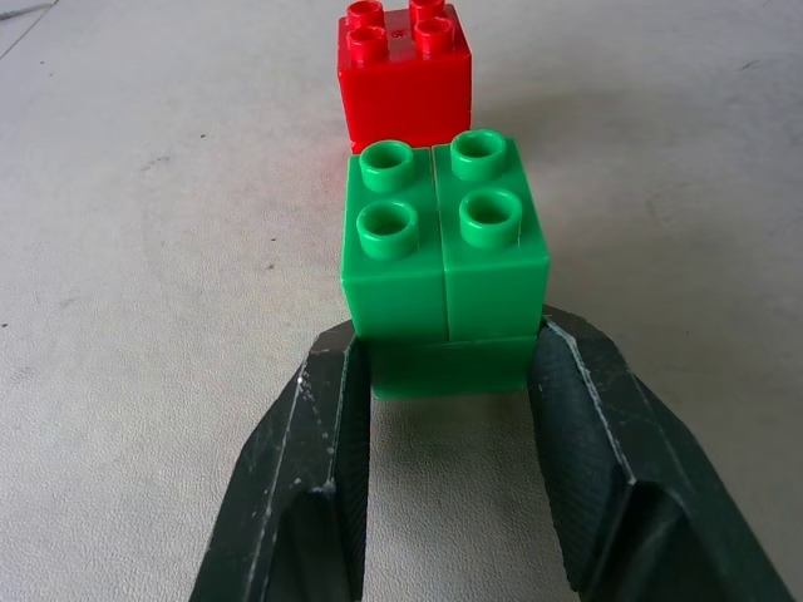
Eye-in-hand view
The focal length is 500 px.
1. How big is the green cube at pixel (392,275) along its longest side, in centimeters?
I'd put the green cube at pixel (392,275) at 3.9 centimeters.
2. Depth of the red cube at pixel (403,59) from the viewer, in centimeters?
12.0 centimeters, roughly.
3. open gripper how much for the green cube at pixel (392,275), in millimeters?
That'd be about 16 millimeters.
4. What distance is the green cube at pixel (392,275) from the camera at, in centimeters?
It's 7.9 centimeters away.
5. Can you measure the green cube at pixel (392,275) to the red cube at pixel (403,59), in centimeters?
About 6.9 centimeters apart.
